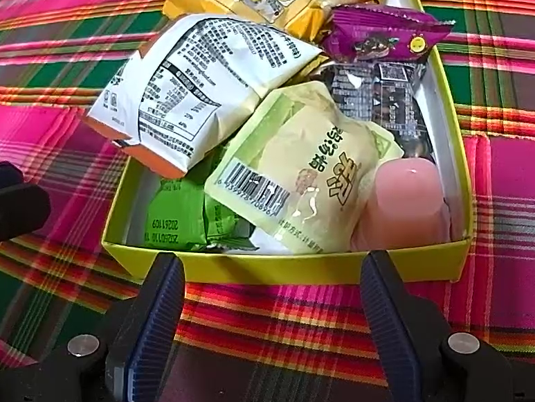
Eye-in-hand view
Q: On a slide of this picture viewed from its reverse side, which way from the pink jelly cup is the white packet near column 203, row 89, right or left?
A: Right.
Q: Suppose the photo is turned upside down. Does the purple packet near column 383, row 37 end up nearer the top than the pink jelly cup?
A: No.
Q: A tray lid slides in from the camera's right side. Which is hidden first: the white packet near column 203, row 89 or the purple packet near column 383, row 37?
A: The purple packet.
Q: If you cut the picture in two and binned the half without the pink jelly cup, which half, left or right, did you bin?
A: Left.
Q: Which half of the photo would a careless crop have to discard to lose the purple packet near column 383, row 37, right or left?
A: Right.
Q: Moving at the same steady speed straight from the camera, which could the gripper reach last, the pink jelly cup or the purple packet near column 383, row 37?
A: The purple packet.
